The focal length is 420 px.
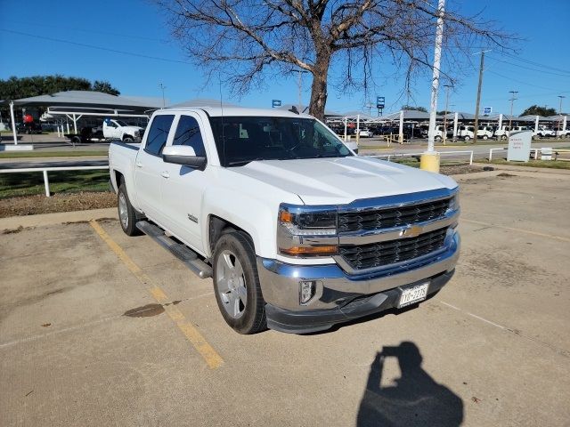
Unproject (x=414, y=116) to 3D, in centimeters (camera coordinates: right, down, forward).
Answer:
(1960, -1475, 6328)

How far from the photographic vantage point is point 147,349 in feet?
11.1

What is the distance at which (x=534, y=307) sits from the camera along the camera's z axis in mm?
4121

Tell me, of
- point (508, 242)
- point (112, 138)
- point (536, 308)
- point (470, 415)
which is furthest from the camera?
point (112, 138)

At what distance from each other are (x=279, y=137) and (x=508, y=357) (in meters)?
2.93

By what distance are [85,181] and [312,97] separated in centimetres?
710

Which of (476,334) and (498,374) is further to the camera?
(476,334)

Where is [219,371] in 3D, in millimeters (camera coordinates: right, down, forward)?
(-481, 1162, 3076)

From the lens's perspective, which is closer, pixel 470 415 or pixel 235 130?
pixel 470 415

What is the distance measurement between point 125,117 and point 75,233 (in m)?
44.9

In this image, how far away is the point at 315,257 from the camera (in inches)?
113

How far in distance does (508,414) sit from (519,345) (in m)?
0.98

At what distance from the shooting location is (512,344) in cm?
345

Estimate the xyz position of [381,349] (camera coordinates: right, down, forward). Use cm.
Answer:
(78, 109, 336)

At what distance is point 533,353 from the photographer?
3316 millimetres

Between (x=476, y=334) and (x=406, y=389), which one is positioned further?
(x=476, y=334)

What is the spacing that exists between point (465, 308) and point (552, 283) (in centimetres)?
140

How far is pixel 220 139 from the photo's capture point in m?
4.09

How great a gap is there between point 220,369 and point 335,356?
89cm

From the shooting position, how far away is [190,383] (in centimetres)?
294

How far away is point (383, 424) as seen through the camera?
2.56 m

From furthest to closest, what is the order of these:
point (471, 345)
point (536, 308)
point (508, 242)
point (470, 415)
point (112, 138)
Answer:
point (112, 138) > point (508, 242) > point (536, 308) > point (471, 345) > point (470, 415)

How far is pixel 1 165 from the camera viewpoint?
17.7m
